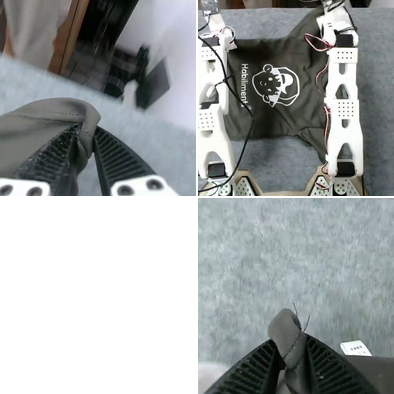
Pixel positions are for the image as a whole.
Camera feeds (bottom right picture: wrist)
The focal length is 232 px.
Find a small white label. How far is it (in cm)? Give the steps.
Position in the image: (353, 347)
Edges: (340, 347), (367, 348)
Span in the image = √((367 - 340)² + (348 - 347)²) = 27 px
Actual span ≈ 2.2 cm
Depth = focal length · actual span / span in the image = 232 · 2.2 / 27 = 18.9 cm
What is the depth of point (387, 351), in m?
0.194
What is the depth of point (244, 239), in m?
0.220
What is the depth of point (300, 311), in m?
0.201
